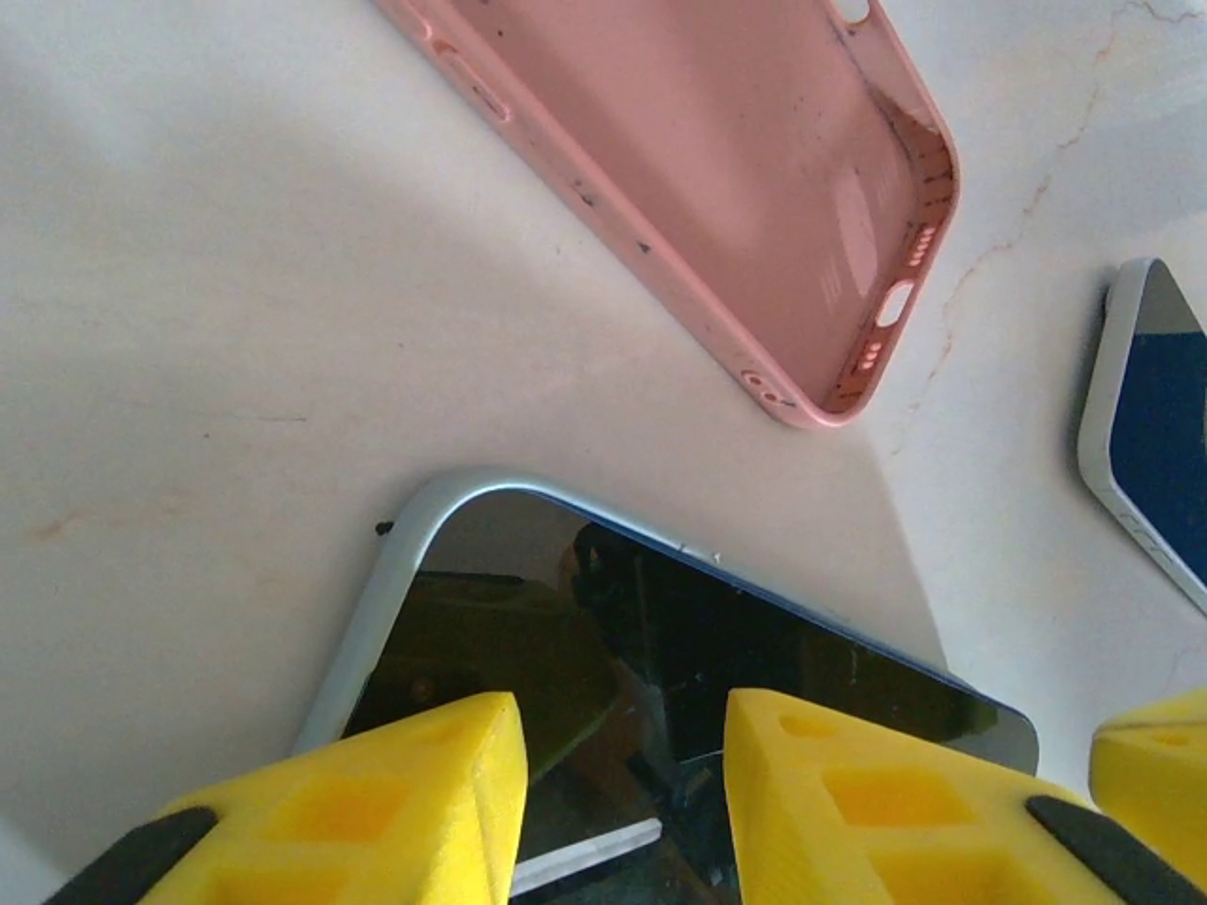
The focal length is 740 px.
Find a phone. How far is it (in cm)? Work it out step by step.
Location: (1141, 442)
Edges: (1142, 259), (1142, 547)
Size in the image = 547 - 259 = 288 px
True size ≈ 8.5 cm
Distance = focal length * true size / size in the image = 740 * 8.5 / 288 = 21.8 cm
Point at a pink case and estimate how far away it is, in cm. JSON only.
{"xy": [751, 149], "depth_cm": 13.2}
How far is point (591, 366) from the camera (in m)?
0.115
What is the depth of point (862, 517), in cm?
15.2
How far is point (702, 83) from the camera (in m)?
0.126
